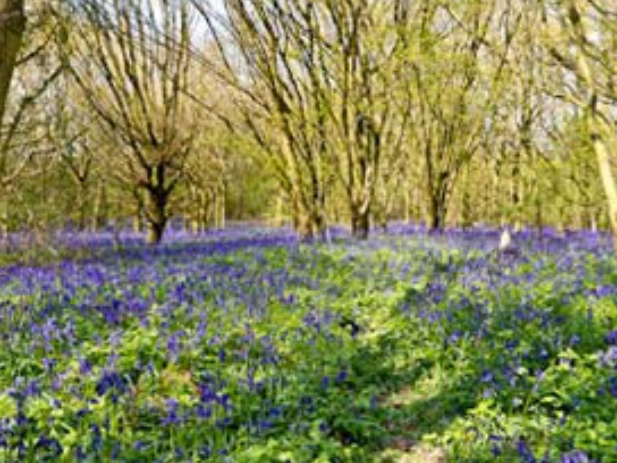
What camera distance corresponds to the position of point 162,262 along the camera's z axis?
1175cm

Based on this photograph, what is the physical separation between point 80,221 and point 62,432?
17125 millimetres

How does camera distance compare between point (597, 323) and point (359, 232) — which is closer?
point (597, 323)

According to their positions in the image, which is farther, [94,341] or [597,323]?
[597,323]

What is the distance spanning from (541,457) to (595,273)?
23.3ft

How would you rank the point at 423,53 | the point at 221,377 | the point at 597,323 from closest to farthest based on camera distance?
the point at 221,377, the point at 597,323, the point at 423,53

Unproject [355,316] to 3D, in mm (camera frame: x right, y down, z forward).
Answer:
(469, 1001, 7721)

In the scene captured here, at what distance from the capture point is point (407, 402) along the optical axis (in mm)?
5505

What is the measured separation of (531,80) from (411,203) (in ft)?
73.2

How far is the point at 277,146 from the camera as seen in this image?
2097cm

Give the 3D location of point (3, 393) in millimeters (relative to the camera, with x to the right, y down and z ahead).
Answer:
(-2112, 1113, 4253)

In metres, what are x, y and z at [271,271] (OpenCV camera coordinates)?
(-0.68, 0.64, 10.36)

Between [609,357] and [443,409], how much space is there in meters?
1.35

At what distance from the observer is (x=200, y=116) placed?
68.1 feet

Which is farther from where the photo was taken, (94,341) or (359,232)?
(359,232)

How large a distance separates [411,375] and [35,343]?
131 inches

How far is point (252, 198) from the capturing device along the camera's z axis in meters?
54.5

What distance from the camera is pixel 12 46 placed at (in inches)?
231

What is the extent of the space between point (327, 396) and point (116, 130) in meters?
14.4

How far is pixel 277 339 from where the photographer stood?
6207 mm

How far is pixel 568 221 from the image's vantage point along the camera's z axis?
40463mm

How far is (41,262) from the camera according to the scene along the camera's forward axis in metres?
12.1

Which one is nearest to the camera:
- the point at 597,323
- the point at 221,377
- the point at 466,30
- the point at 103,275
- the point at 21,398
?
the point at 21,398
